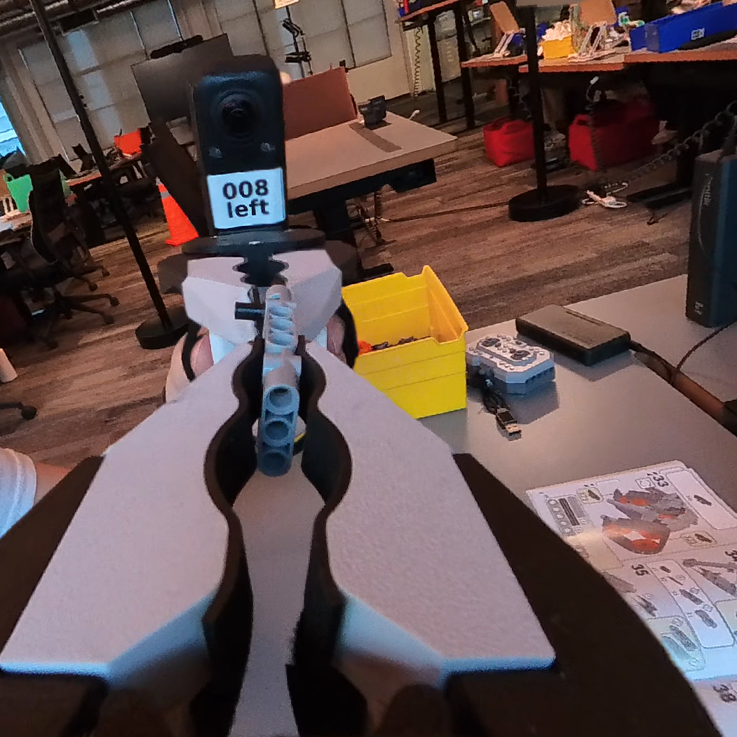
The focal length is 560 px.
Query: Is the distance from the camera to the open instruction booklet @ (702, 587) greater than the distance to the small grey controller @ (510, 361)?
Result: No
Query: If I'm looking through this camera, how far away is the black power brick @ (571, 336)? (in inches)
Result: 27.5 in
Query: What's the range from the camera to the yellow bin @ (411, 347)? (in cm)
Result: 59.6 cm
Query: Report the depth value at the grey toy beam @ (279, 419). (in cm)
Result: 11.6 cm
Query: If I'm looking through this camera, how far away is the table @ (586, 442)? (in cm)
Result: 56.5 cm
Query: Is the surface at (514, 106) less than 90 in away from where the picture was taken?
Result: No
